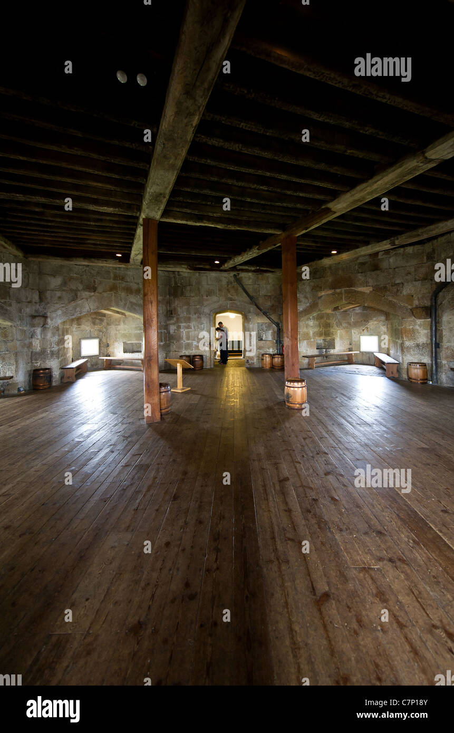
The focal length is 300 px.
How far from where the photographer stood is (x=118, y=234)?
19.8 feet

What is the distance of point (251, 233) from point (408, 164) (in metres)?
3.26

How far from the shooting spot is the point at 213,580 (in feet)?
5.35

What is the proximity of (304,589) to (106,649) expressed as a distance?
0.96 meters

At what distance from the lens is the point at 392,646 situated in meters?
1.28

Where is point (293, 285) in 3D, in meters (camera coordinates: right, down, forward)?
(1.29, -1.57, 5.82)

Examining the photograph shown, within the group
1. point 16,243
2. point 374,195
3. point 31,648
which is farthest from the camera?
point 16,243

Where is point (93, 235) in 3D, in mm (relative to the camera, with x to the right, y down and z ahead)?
(-2681, -2612, 6027)

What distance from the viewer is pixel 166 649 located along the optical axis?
1274 mm

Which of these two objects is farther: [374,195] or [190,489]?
[374,195]

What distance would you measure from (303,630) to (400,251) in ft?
26.7

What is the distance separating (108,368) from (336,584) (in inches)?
420

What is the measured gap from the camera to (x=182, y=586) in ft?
5.23

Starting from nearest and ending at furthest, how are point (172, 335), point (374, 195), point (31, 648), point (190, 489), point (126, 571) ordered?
point (31, 648) → point (126, 571) → point (190, 489) → point (374, 195) → point (172, 335)

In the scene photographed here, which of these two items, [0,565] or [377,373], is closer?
[0,565]

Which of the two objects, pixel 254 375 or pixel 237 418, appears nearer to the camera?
pixel 237 418

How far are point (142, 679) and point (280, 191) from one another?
493cm

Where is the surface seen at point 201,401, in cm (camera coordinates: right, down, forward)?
(-49, 68, 588)

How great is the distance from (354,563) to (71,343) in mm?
10128

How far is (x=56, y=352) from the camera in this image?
27.3ft

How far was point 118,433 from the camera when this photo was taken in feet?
13.4

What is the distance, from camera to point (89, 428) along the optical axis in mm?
4285

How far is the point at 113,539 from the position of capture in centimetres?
200
